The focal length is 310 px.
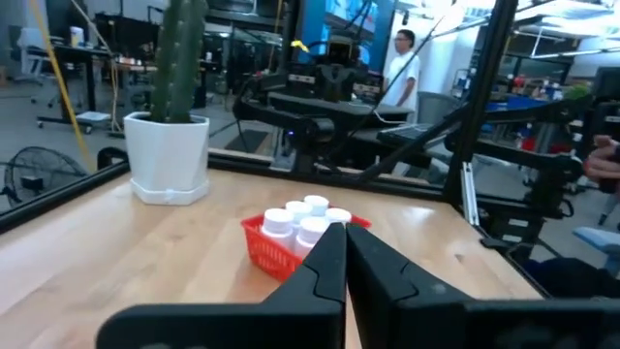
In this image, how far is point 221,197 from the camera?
599mm

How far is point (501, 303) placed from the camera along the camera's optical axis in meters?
0.035

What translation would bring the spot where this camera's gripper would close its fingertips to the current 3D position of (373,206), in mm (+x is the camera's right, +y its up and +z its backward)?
(119, -43, -559)

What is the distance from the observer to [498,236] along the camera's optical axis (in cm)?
76.4

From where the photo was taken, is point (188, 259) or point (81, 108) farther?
point (81, 108)

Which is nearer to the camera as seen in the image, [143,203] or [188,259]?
[188,259]

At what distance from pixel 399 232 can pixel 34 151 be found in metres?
1.751

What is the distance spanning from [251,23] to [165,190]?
5.167 m

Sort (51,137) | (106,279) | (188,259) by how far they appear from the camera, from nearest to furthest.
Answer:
(106,279)
(188,259)
(51,137)

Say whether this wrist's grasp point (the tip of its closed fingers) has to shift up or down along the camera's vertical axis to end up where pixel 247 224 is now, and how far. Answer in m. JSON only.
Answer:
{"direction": "down", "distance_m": 0.041}

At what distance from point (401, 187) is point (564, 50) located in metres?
5.334

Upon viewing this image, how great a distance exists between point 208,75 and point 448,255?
528.6cm

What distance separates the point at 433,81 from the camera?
3.570 m

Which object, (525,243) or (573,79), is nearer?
(525,243)

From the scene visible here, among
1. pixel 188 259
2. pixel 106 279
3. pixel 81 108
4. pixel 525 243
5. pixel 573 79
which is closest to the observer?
pixel 106 279

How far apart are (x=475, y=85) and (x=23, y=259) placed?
813 millimetres

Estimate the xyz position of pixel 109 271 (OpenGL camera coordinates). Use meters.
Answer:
(-0.234, -0.108, -0.358)

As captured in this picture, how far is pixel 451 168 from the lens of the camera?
2.427 feet

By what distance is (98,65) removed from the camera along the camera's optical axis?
3985mm

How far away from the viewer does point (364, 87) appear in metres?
0.595

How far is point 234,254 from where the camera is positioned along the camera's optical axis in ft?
1.401

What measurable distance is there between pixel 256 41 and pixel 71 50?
239.0 centimetres

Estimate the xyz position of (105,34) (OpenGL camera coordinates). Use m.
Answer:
(-2.704, 1.865, -4.038)

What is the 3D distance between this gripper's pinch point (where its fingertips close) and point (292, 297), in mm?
52

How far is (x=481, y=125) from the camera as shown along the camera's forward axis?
28.21 inches

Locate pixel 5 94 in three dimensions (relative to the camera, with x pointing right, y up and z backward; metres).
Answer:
(-4.418, 1.195, -4.470)

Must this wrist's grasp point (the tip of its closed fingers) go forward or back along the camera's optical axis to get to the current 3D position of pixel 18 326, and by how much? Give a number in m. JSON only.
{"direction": "forward", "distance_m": 0.167}
